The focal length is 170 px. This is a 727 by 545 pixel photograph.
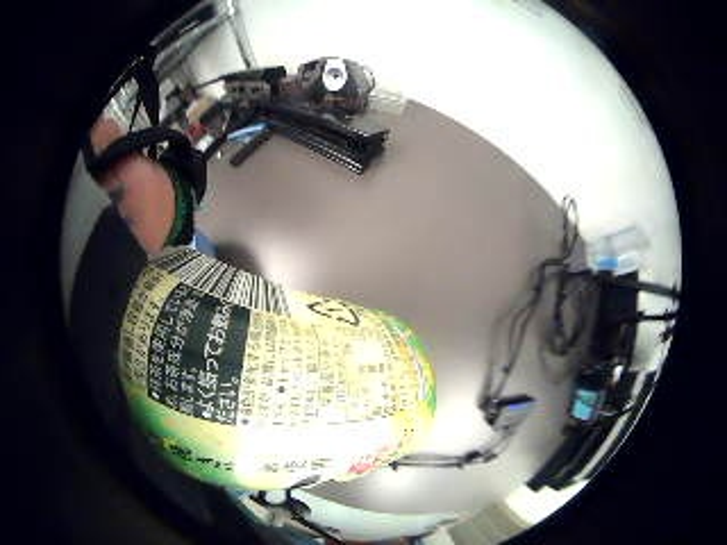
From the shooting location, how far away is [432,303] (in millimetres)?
202

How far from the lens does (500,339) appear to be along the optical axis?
0.196 m

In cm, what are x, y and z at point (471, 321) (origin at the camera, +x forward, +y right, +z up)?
(20.2, 13.7, -7.9)

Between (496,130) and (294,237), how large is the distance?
480mm

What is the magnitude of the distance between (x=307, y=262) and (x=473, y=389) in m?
0.279

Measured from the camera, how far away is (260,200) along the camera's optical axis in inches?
7.95

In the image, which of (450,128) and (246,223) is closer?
(246,223)

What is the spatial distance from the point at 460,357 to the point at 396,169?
27.8cm

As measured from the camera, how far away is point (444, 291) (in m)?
0.207

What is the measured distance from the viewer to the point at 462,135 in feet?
0.939

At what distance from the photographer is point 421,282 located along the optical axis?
0.205 meters

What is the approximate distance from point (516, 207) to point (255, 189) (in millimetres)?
445

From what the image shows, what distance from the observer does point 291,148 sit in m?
0.231

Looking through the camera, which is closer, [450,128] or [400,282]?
[400,282]

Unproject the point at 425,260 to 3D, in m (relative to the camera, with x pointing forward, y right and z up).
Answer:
(0.212, 0.072, 0.003)

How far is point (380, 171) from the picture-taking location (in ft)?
0.752

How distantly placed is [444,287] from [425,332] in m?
0.062

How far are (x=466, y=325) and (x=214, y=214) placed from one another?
38.9 cm

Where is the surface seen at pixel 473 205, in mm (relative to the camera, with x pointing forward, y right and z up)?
(239, 167, 91)

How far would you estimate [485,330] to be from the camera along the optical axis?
0.653 feet
